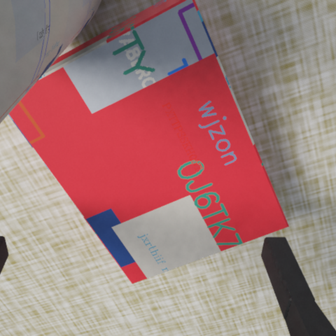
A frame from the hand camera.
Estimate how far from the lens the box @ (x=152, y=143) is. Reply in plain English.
It's roughly 6.1 inches from the lens.

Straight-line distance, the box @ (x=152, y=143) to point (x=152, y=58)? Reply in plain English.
They're about 1.3 inches apart.

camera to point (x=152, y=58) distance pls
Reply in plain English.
Roughly 5.4 inches.

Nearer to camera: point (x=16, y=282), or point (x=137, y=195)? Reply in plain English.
The nearer one is point (x=137, y=195).

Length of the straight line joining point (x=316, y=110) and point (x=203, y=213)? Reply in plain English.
I'd say 2.8 inches.

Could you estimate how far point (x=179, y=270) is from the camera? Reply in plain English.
About 9.0 inches.

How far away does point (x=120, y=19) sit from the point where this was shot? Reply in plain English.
Depth: 6.3 inches.

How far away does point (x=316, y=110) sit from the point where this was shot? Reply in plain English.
7.2 inches or so.

